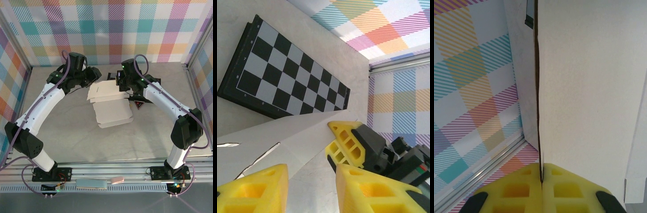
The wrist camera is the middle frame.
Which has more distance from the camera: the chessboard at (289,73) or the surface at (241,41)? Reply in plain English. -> The chessboard at (289,73) is the more distant one.
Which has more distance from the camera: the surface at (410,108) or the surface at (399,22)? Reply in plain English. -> The surface at (410,108) is the more distant one.
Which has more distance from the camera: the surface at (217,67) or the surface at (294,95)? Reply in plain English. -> The surface at (294,95) is the more distant one.
